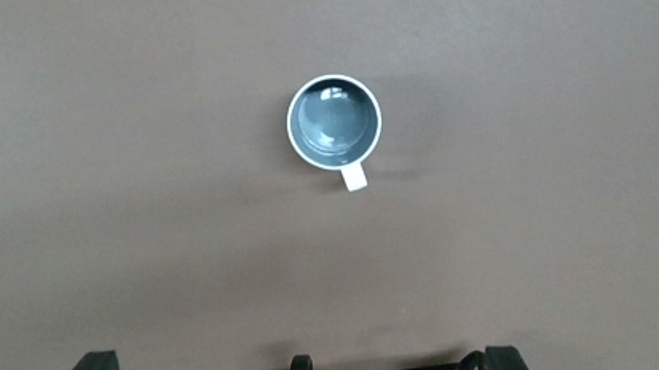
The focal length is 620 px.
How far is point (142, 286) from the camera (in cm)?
64.6
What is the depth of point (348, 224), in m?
0.641
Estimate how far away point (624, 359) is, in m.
0.655
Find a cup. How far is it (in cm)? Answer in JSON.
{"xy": [334, 117], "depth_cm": 62.1}
